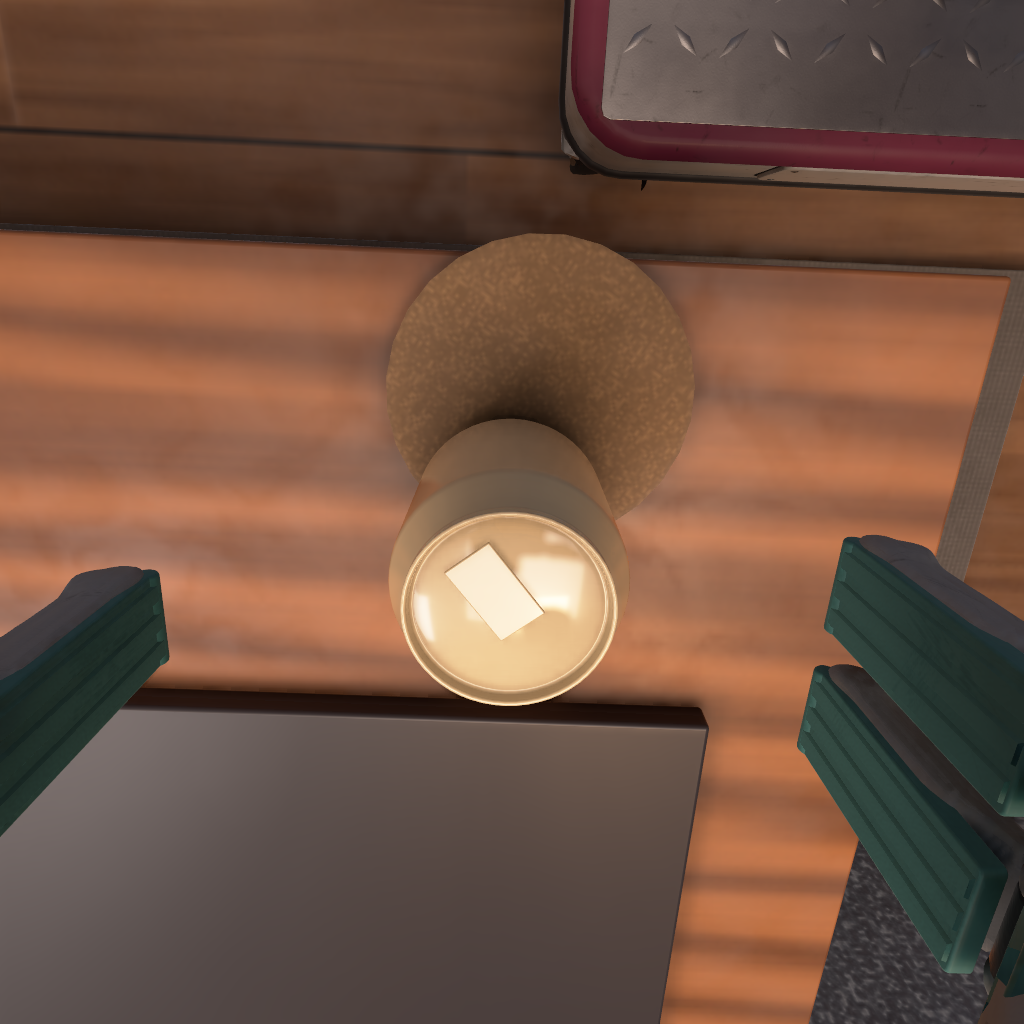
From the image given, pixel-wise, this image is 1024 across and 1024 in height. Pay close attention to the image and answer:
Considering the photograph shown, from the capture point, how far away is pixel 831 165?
43.2cm

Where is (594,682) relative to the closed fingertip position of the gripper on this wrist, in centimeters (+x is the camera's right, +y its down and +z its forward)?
(3.8, 5.1, 16.8)

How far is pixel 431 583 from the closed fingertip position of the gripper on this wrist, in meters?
0.049

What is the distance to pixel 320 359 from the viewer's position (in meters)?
0.250

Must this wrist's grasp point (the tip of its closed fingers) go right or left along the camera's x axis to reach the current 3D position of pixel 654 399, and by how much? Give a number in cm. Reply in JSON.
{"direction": "right", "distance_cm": 5.4}

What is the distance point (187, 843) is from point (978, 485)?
29.85 inches

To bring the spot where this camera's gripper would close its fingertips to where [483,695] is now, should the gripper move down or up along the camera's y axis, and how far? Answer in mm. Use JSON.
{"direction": "down", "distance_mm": 27}

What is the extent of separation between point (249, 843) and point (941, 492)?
32.4 cm

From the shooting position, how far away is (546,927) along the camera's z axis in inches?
12.78

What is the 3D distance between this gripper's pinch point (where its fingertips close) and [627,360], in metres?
0.142

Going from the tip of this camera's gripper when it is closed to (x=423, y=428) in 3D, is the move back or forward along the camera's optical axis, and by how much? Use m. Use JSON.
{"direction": "forward", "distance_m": 0.121}

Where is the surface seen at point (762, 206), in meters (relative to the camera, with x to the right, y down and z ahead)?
(0.235, -0.287, 0.651)

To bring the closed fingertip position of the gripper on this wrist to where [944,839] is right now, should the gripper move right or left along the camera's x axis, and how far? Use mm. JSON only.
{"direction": "right", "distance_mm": 61}

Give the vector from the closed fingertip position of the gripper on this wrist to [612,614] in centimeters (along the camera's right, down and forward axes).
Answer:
(2.8, 0.4, 4.6)

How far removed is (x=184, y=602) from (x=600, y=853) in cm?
21.0

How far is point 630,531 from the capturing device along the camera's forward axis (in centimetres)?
27.3

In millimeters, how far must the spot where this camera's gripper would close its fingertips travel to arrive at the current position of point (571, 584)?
49

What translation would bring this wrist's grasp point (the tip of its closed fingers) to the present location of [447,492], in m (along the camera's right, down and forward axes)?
(-0.013, -0.027, 0.048)

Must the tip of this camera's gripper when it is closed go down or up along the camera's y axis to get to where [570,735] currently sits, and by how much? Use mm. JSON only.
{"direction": "down", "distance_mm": 71}

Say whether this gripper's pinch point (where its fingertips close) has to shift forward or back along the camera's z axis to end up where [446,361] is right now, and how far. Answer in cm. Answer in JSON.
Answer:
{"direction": "forward", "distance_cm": 11.2}
